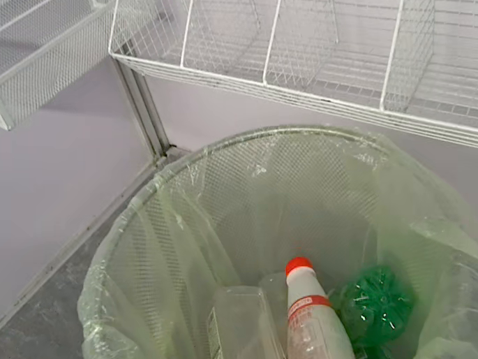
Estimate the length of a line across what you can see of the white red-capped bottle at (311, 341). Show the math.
Physical size ≈ 4.8 cm
Opposite edges: (287, 348), (345, 333)
Apparent size = sqrt((345 - 287)^2 + (348 - 333)^2) = 60 px
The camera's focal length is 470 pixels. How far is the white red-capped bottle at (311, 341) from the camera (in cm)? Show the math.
Distance from the camera = focal length * physical size / apparent size = 470 * 4.8 / 60 = 37.6 cm
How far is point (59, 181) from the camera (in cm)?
80.1
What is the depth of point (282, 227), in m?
0.47
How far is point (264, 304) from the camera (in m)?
0.47
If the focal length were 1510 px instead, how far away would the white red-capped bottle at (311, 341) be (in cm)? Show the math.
Distance from the camera = focal length * physical size / apparent size = 1510 * 4.8 / 60 = 120.8 cm
